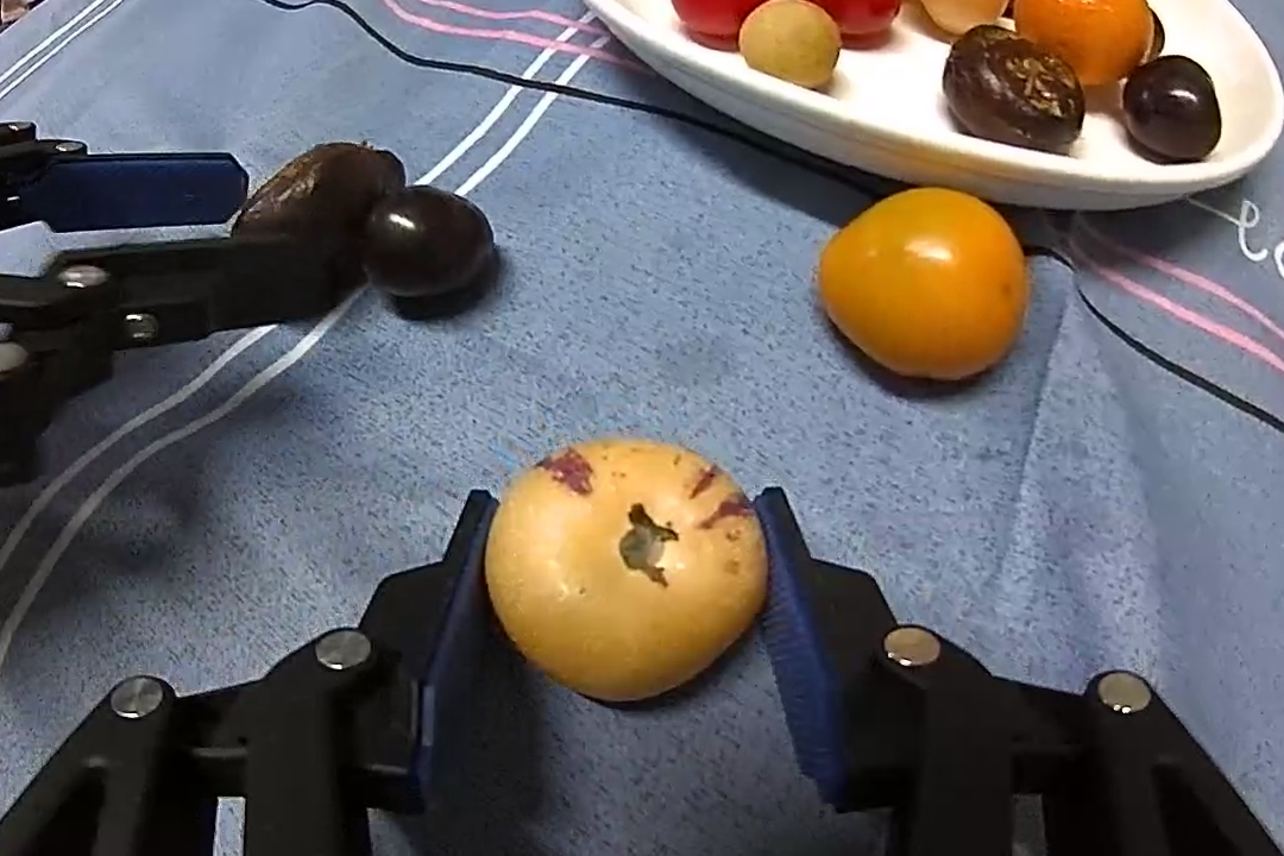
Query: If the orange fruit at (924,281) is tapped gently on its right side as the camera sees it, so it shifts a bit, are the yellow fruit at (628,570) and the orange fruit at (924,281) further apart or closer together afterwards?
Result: closer together
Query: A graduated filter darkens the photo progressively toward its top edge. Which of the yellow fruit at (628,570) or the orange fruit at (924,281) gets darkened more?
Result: the orange fruit
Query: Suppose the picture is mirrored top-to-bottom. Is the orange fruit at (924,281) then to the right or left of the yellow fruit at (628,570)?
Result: right
